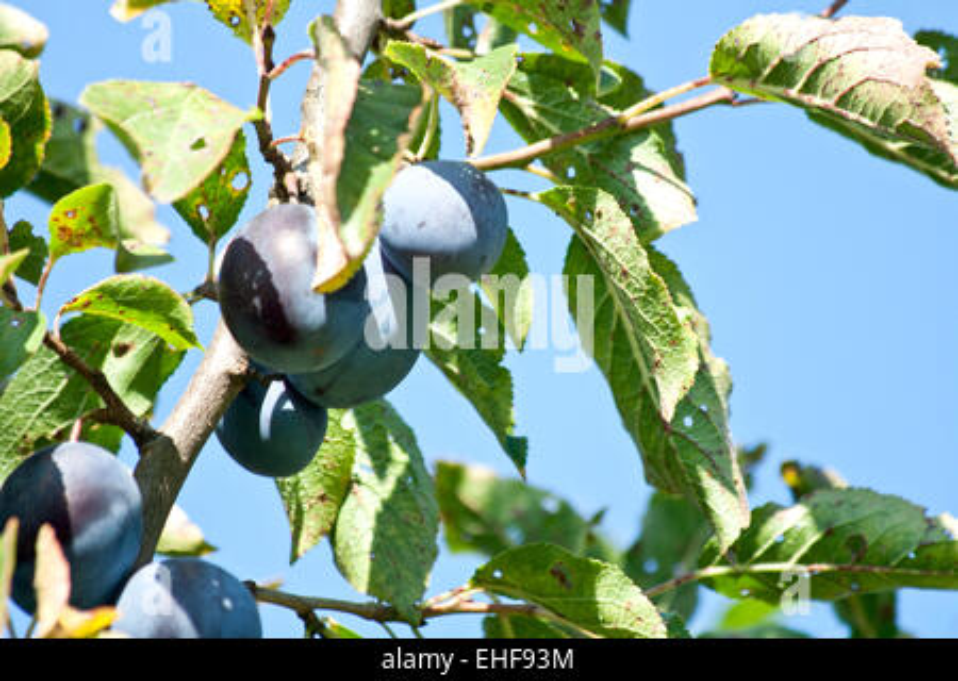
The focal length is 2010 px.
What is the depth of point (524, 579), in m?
0.62
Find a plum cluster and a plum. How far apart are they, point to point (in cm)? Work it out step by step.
Plum cluster: at (348, 316), depth ≈ 52.6 cm
Plum: at (286, 294), depth ≈ 51.6 cm
Difference across the image ≈ 1.6 cm
Depth difference = 52.6 - 51.6 = 1.0 cm
Total distance = √(difference across the image² + depth difference²) = √(1.6² + 1.0²) = 1.9 cm
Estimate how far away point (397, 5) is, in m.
0.69
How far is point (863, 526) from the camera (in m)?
0.69
